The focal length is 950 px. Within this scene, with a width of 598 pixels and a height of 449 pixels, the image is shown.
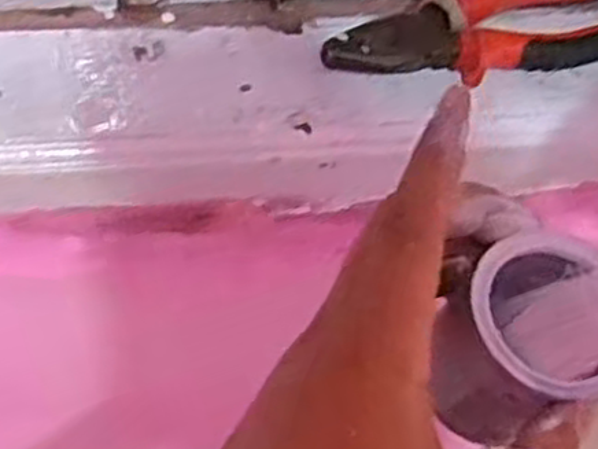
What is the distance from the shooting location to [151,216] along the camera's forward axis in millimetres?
455

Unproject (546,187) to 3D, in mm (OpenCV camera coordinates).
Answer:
(122, -17, 492)

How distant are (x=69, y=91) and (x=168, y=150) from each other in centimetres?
5.3

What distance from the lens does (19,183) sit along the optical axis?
0.420 m

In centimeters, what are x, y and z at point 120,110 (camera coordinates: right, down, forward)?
(-8.3, -5.2, 43.4)

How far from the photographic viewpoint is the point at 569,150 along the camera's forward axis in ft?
1.591

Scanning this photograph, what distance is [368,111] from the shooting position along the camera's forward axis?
1.491ft

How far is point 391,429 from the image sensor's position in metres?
0.260

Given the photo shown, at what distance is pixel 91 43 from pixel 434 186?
0.234 m

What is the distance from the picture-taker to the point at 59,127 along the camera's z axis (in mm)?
426

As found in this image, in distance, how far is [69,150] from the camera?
1.389 feet

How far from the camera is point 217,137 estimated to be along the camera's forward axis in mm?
438

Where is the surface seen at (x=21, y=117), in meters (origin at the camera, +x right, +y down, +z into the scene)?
(-0.127, -0.048, 0.425)

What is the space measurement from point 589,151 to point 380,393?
27.0 centimetres

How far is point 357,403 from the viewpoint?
0.855 feet
